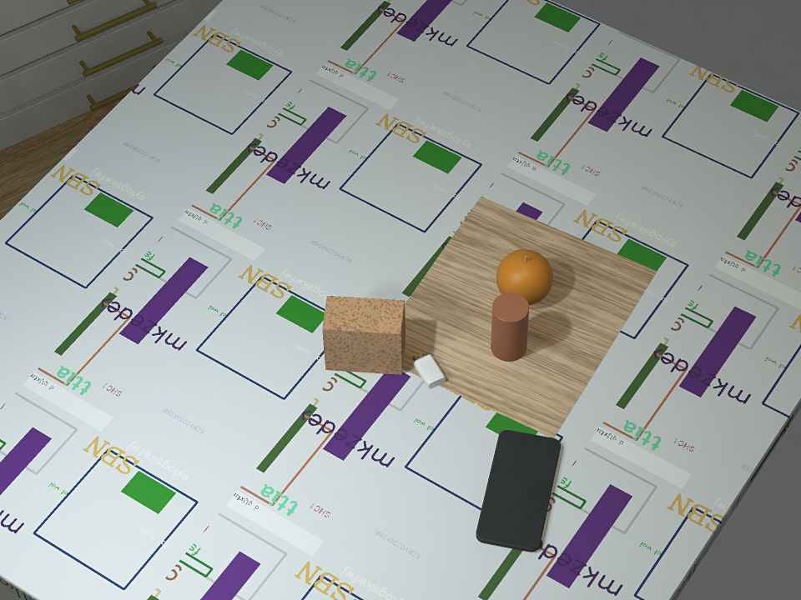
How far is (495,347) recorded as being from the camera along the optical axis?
2386 mm

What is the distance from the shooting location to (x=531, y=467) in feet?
7.527

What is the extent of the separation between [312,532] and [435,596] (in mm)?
167

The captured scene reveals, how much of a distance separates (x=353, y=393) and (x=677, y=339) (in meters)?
0.410

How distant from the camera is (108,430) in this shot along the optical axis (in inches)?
92.35

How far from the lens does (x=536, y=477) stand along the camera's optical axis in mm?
2287

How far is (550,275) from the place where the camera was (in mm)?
2415

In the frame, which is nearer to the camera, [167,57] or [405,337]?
[405,337]

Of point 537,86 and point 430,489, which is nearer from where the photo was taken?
point 430,489

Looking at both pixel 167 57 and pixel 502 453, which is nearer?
pixel 502 453

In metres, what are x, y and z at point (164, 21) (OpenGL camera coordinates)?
(-0.428, 0.507, -3.510)

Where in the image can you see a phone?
(518, 491)

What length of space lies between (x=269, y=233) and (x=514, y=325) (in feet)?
1.251

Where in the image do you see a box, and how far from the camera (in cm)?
(364, 335), 232.6 cm

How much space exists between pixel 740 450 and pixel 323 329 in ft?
1.707

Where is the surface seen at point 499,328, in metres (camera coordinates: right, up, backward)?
(0.120, -0.035, -2.348)

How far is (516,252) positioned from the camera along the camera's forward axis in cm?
242.3

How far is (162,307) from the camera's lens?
2.456m

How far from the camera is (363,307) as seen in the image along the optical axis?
7.684 feet
